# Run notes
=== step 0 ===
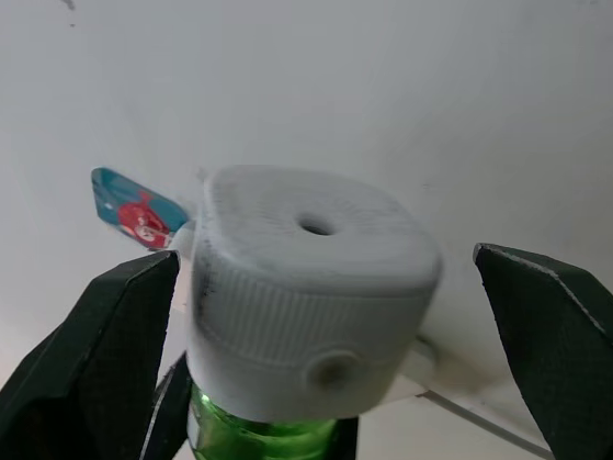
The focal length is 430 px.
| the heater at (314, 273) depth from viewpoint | 8 cm. |
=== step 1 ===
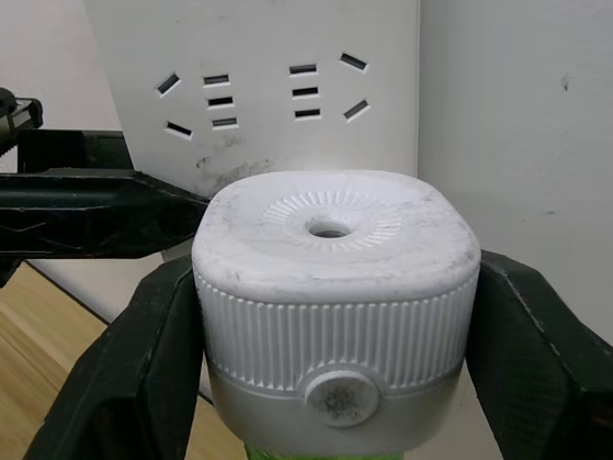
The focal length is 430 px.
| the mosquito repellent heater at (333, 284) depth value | 7 cm. |
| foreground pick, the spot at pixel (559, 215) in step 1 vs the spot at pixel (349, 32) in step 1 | The spot at pixel (349, 32) in step 1. |
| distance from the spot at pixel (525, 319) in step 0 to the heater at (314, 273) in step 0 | 4 cm. |
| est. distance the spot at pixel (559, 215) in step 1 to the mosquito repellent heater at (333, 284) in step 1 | 10 cm. |
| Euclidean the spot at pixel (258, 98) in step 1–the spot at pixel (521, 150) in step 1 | 8 cm. |
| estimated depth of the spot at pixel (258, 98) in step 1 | 11 cm. |
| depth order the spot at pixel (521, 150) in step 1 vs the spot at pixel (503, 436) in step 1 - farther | The spot at pixel (521, 150) in step 1. |
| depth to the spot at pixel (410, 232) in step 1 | 8 cm. |
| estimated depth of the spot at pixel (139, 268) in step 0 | 8 cm. |
